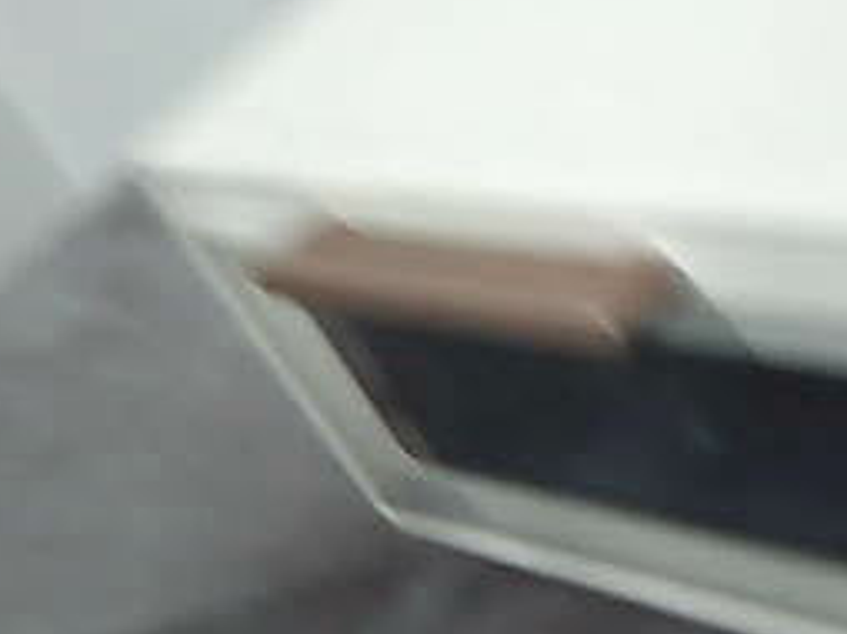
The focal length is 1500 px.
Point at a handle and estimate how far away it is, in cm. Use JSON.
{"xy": [568, 301], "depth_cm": 34.1}
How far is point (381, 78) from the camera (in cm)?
42.5
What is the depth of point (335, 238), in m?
0.41
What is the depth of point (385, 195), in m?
0.39
